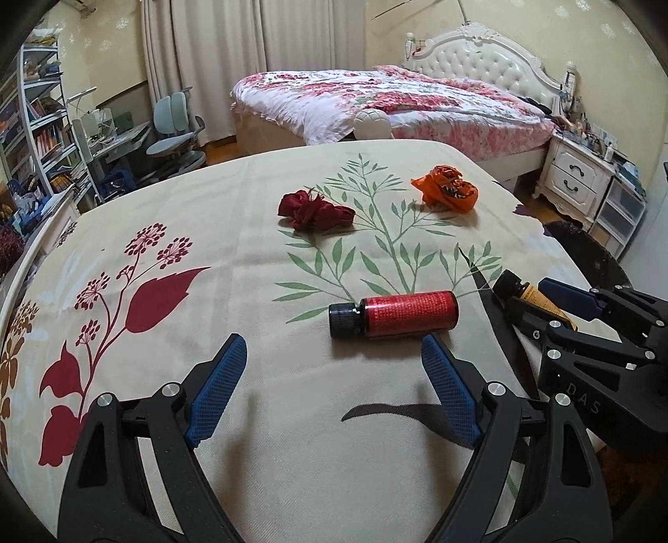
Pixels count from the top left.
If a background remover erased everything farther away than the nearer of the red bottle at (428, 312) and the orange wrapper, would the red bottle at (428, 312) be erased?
No.
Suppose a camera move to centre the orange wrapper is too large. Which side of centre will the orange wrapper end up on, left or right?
Left.
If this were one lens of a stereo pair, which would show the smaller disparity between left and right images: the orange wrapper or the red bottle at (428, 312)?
The orange wrapper.
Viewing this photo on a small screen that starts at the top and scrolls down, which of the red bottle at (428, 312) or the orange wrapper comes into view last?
The red bottle.
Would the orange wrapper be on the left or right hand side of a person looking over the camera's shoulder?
Right.
